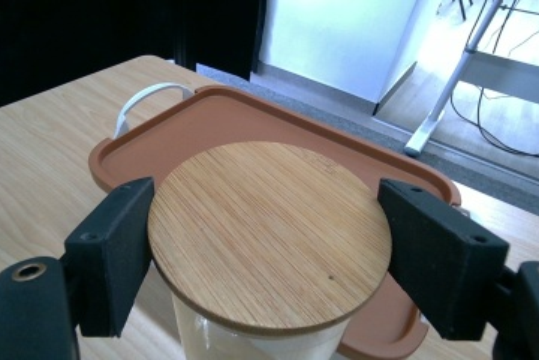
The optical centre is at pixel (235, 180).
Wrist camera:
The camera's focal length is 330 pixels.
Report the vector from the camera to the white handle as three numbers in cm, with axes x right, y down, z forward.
(-6.4, -8.9, 30.4)

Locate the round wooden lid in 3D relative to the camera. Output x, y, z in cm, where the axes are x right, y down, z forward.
(0.8, 1.3, 7.4)

